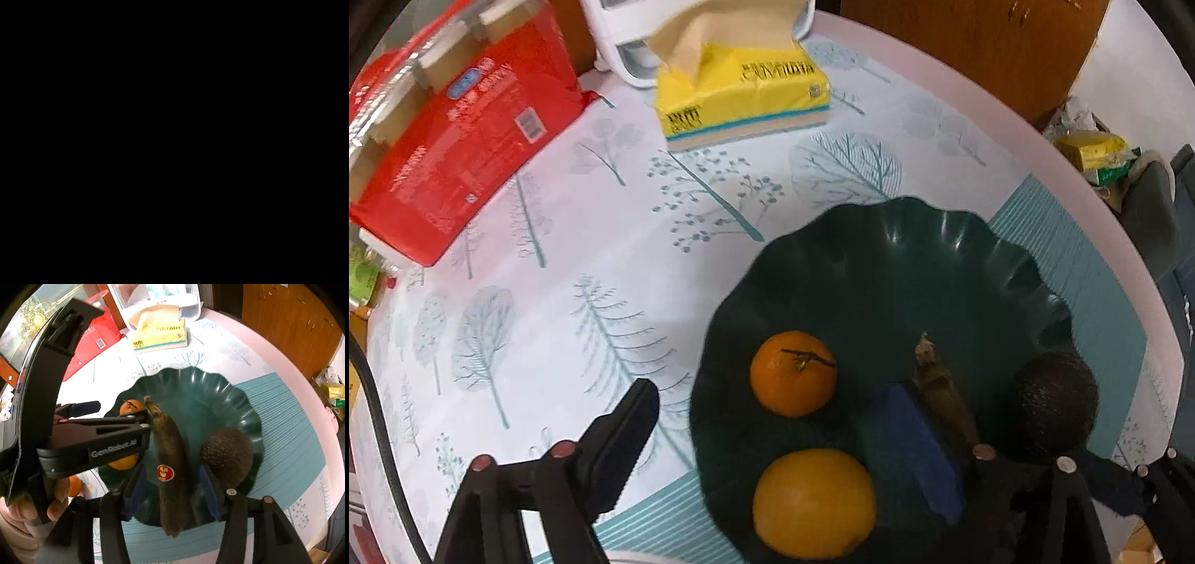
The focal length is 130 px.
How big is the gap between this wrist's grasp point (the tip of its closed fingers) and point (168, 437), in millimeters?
35

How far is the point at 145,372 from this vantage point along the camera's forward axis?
0.842ft

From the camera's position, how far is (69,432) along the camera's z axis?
6.2 centimetres

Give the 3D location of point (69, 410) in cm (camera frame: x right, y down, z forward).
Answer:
(-12.6, -2.7, 12.2)

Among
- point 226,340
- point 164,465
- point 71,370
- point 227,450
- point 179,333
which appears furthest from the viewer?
point 71,370

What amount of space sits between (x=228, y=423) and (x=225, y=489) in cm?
11.7

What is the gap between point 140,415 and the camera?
143mm

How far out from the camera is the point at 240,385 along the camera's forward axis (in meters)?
0.205

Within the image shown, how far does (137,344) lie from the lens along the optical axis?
260 mm

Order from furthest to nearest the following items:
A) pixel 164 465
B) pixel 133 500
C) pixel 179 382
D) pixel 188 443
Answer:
pixel 179 382 → pixel 188 443 → pixel 164 465 → pixel 133 500

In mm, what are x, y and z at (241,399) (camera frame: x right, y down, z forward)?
(97, -46, 168)

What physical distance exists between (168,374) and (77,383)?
31.4 centimetres

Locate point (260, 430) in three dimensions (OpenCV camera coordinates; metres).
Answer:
(0.115, -0.002, 0.148)

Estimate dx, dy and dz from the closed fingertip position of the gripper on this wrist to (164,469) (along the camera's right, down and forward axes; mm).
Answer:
(-11, 5, 11)

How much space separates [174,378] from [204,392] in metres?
0.055

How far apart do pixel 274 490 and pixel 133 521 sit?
212 mm

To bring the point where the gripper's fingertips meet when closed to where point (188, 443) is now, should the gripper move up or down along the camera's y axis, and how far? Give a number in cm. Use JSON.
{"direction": "up", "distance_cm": 2.1}

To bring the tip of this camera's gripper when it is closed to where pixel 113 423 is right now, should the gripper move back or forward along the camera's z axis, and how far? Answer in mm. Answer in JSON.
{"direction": "back", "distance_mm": 29}

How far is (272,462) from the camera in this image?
150mm

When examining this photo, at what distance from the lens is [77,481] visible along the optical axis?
17.5 centimetres

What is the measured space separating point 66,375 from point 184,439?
0.480 meters

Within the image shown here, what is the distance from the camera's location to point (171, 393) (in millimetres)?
212

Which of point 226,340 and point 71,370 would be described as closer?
point 226,340

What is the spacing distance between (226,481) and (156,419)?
101 millimetres

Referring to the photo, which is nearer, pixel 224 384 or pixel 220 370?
pixel 224 384

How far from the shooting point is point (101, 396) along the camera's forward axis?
0.847 ft

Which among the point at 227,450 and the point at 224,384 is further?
the point at 224,384
